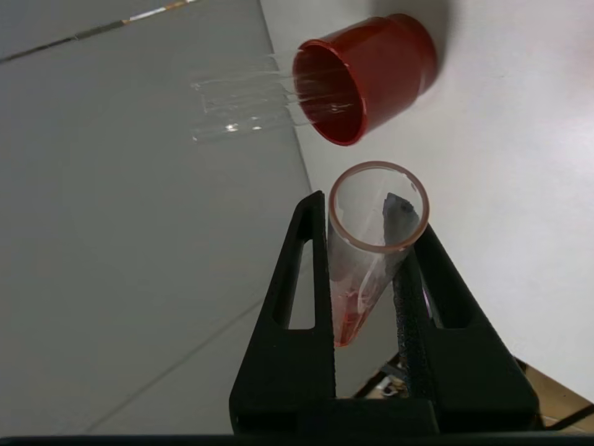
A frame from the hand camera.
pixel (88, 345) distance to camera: 49 centimetres.
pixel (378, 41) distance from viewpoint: 28 centimetres.
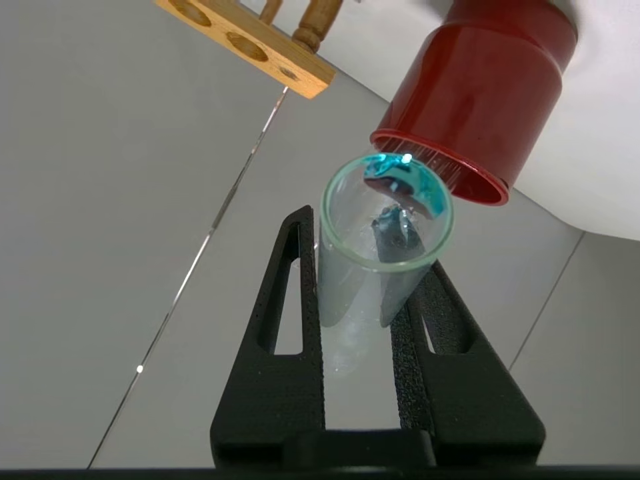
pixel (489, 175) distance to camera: 21 centimetres.
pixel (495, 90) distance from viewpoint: 20 centimetres.
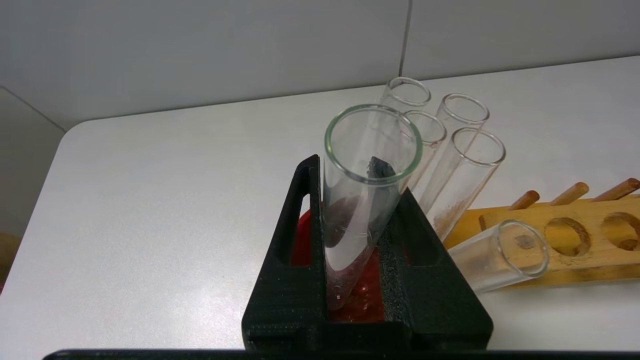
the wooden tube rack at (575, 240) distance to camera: 18 centimetres.
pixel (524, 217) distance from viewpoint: 18 centimetres.
